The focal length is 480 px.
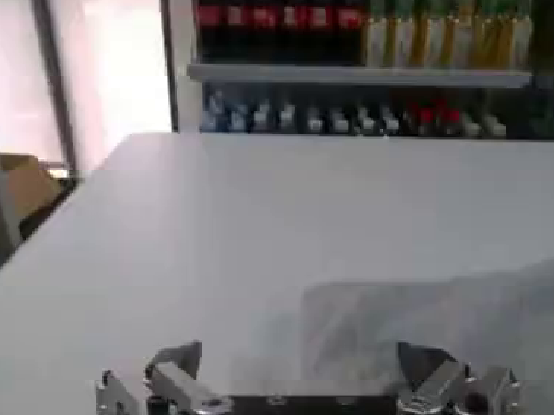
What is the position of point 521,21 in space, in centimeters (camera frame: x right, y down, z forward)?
(60.2, -45.8, 121.3)

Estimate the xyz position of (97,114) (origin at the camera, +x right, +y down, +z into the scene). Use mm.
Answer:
(-738, -379, 1991)

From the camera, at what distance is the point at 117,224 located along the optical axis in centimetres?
38.4

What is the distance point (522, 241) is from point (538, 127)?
1024 millimetres

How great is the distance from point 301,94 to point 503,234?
1.165m

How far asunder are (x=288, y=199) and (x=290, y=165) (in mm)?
78

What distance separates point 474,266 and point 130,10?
180.8 cm

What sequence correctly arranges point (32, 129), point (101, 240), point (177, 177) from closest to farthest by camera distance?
point (101, 240) < point (177, 177) < point (32, 129)

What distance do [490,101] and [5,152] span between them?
1.861 metres

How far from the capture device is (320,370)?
0.811 feet

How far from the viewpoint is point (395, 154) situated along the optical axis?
530 mm

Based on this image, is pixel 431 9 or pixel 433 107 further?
pixel 433 107

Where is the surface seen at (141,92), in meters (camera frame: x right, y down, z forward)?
(-0.544, -0.456, 1.948)

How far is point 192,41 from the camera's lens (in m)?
1.291

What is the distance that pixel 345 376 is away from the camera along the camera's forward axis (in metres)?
0.244

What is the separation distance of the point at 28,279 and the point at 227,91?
1285mm

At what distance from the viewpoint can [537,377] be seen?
0.787ft

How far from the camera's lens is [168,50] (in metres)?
1.168

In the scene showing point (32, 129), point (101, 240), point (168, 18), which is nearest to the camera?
point (101, 240)

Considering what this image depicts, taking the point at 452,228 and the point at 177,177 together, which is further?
the point at 177,177

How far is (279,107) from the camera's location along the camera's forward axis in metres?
1.434

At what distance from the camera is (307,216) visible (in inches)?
15.79
